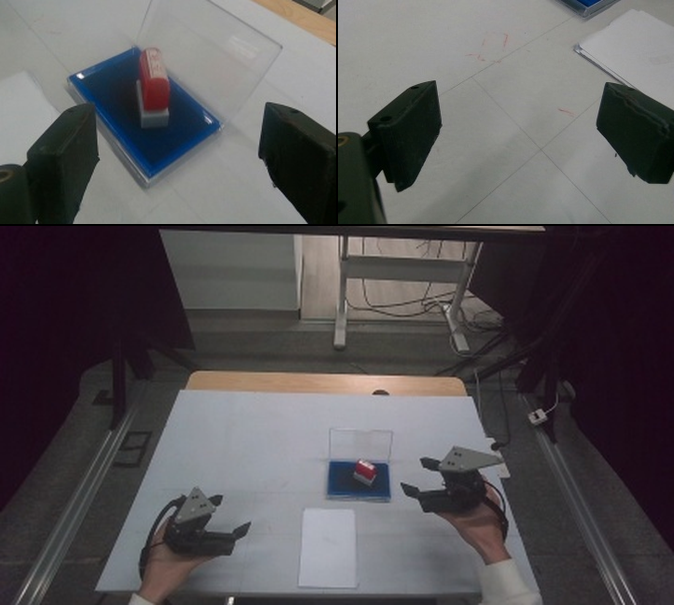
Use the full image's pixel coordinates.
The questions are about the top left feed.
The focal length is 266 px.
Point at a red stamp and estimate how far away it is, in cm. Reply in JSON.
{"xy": [154, 84], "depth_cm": 19.9}
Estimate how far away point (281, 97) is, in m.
0.285
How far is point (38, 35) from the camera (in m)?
0.326
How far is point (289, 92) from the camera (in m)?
0.291
